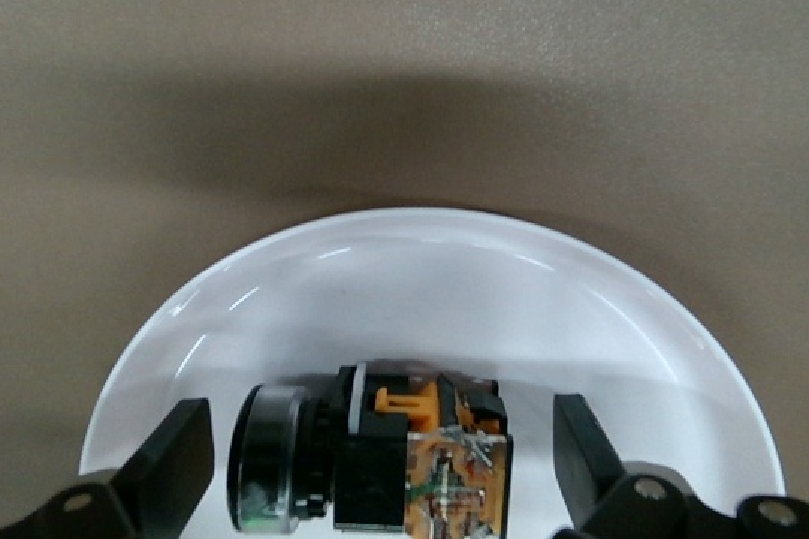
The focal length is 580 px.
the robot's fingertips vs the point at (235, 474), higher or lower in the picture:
Higher.
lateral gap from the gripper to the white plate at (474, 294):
Right by 2.5cm.
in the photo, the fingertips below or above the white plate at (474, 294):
Below.
